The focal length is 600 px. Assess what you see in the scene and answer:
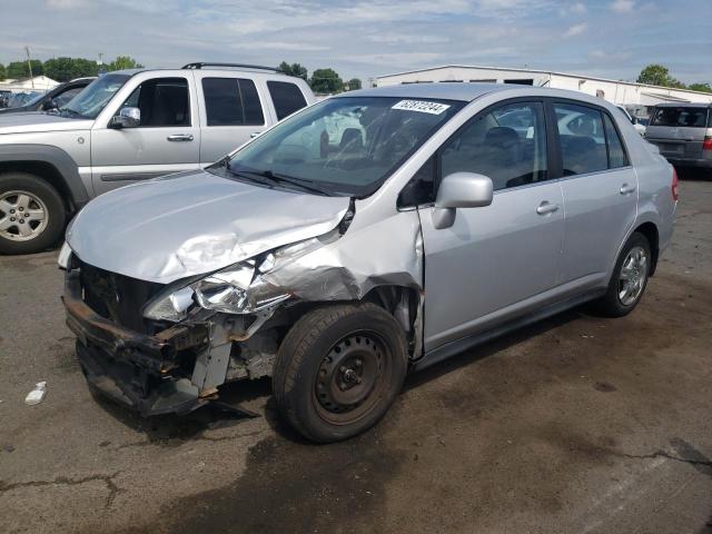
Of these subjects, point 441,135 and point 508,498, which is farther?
point 441,135

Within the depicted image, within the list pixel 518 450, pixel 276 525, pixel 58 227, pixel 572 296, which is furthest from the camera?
pixel 58 227

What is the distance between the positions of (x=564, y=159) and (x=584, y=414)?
5.49ft

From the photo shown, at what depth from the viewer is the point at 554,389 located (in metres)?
3.82

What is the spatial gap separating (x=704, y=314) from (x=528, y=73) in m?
30.5

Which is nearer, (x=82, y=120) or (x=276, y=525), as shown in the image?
(x=276, y=525)

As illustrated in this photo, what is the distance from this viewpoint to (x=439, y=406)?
3.55 m

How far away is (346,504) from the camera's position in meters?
2.68

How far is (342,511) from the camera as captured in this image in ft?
8.66

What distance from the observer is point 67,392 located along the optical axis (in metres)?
3.57

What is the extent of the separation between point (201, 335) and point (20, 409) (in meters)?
1.52

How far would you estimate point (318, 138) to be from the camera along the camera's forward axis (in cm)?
386

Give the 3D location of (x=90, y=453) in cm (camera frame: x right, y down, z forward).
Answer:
(-132, 93, 299)

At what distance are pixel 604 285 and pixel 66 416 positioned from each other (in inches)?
151

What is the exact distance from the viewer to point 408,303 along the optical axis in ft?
10.7

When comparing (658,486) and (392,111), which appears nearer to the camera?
(658,486)

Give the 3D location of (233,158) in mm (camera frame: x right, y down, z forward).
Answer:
(-845, -746, 4129)

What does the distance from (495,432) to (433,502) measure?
0.74m

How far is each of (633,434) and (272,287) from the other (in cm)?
218

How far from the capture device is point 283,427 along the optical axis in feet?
10.6

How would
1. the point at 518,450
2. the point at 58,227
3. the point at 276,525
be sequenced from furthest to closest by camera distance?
1. the point at 58,227
2. the point at 518,450
3. the point at 276,525

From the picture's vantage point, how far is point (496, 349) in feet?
14.4

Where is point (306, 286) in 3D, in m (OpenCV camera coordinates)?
(-0.23, 0.09, 2.77)
